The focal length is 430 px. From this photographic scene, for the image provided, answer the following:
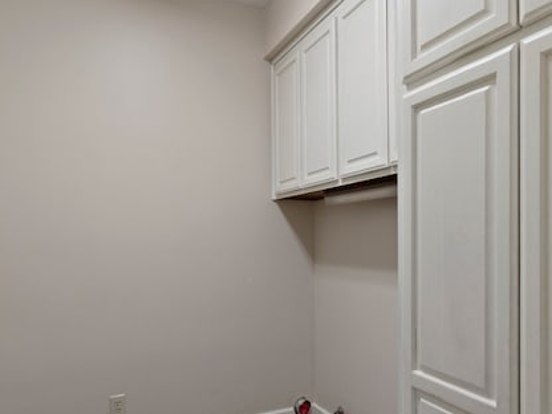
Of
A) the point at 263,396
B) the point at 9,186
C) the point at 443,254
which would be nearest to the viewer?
the point at 443,254

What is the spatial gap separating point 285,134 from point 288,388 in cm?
158

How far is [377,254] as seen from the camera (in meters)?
2.18

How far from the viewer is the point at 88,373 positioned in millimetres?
2200

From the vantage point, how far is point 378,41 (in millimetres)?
1772

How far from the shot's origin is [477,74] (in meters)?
1.06

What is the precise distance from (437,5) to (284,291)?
1.89 m

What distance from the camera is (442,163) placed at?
1158 millimetres

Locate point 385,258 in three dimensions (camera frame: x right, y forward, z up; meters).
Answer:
(0.55, 2.13, -0.26)

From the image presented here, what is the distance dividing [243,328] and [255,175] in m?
0.94

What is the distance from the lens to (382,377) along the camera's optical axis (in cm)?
211

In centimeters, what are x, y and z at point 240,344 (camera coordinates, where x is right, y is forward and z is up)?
(-21, 256, -83)

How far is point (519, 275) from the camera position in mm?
943

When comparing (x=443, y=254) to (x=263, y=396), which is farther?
(x=263, y=396)

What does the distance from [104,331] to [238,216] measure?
967 mm

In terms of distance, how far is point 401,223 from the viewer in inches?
50.6

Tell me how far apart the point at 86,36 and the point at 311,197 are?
1.49 m

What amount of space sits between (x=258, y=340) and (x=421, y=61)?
1922mm

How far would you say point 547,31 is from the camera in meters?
0.92

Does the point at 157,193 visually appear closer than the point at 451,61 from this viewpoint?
No

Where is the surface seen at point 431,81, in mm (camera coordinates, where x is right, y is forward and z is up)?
(436, 1206, 348)

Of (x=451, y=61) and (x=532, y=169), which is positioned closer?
(x=532, y=169)

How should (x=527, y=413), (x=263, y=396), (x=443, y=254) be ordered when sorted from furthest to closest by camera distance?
(x=263, y=396) → (x=443, y=254) → (x=527, y=413)
